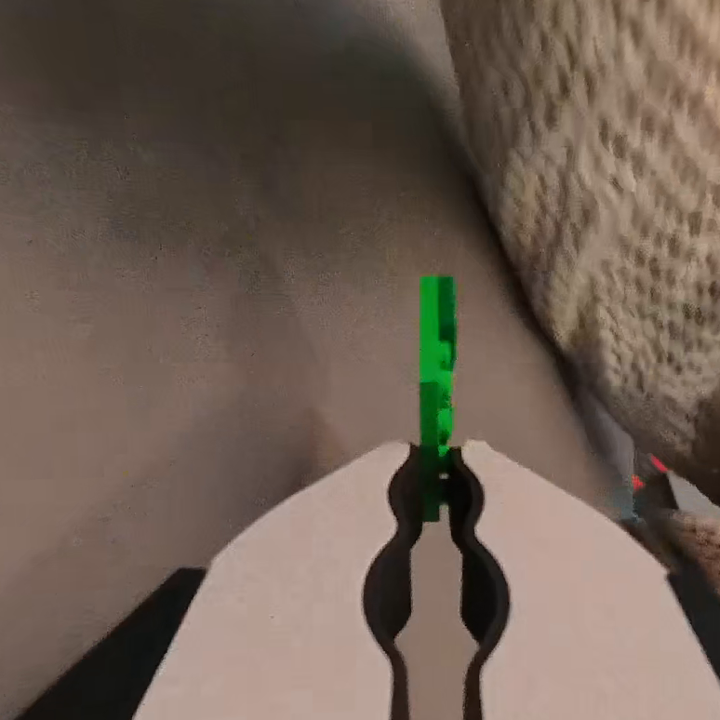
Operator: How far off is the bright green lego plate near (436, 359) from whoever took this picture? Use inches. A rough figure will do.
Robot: 5 inches.
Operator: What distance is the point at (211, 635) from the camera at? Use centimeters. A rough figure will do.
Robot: About 8 centimeters.
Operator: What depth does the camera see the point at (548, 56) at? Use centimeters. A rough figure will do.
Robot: The point at (548, 56) sits about 28 centimeters away.
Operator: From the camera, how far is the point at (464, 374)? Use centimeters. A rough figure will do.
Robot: Roughly 28 centimeters from the viewpoint.
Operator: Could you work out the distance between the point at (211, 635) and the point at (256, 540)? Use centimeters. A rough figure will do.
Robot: My estimate is 2 centimeters.
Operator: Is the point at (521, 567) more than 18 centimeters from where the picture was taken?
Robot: no
